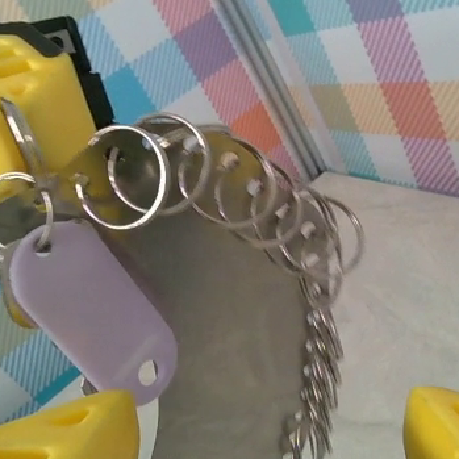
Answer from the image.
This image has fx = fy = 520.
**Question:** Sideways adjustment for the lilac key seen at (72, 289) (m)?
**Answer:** 0.046 m left

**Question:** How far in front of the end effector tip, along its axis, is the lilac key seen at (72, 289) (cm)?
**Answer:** 3.5 cm

